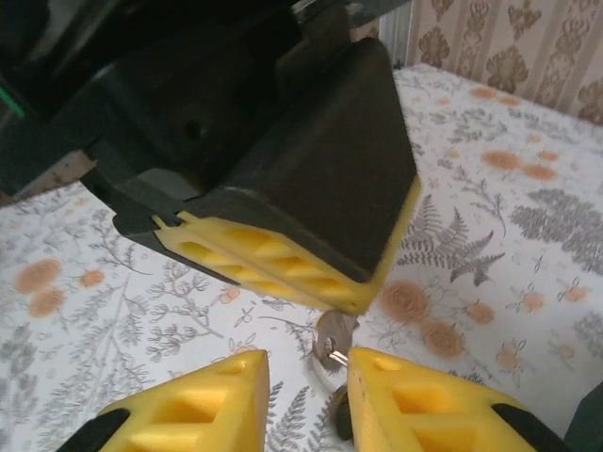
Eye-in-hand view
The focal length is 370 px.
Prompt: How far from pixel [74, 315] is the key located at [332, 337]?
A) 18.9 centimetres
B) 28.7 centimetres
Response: B)

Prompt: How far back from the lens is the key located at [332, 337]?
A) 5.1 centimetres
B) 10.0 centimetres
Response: B)

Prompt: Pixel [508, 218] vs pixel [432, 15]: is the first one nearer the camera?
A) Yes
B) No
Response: A)

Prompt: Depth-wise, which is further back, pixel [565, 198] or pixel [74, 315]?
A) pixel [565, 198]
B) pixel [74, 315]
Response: A)

